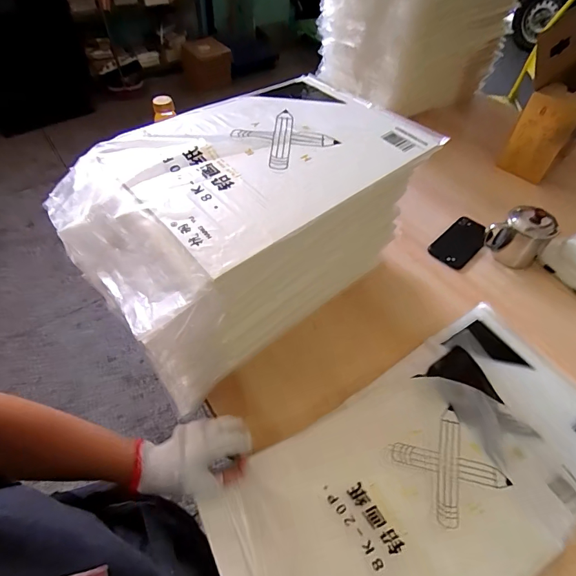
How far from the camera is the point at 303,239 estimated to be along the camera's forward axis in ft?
1.449

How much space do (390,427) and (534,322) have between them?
0.385 metres

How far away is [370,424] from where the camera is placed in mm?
528

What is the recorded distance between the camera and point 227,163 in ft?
1.550

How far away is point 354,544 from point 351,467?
0.300 ft

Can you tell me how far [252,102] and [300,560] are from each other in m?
0.586

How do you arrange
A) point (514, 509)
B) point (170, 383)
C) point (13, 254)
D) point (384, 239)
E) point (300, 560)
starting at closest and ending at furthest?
point (300, 560) → point (514, 509) → point (170, 383) → point (384, 239) → point (13, 254)

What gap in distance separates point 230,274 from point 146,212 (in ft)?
0.404

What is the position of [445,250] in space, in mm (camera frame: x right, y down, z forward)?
(309, -73, 749)

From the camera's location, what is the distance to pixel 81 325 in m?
1.511

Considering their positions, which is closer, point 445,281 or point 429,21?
point 445,281

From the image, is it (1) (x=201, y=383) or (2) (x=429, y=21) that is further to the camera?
(2) (x=429, y=21)

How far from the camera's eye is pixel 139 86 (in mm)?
2294

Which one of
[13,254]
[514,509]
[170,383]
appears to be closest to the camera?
[514,509]

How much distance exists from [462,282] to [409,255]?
117 millimetres

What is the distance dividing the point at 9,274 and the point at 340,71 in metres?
1.520

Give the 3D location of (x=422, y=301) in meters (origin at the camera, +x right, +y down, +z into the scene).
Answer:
(0.259, 0.025, 0.731)

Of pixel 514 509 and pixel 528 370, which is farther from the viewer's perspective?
pixel 528 370

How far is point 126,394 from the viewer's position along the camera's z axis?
1355 millimetres

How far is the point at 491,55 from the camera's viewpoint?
1.026m

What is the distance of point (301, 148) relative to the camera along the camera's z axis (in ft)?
1.646

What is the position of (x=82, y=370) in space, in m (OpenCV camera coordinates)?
(-0.759, 0.307, 1.410)

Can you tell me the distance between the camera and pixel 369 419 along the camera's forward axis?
0.533m
